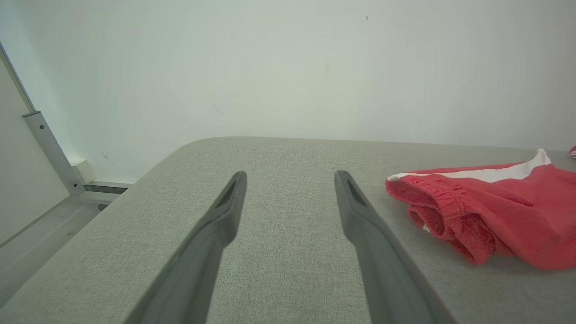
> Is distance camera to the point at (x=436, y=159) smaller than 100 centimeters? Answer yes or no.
yes
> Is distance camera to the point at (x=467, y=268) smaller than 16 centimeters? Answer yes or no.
no
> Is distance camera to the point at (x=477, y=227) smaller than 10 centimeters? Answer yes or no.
no
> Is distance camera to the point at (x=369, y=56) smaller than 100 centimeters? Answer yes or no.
yes
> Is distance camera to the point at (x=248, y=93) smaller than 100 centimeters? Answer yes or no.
yes
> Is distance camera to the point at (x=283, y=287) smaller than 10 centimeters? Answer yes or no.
no
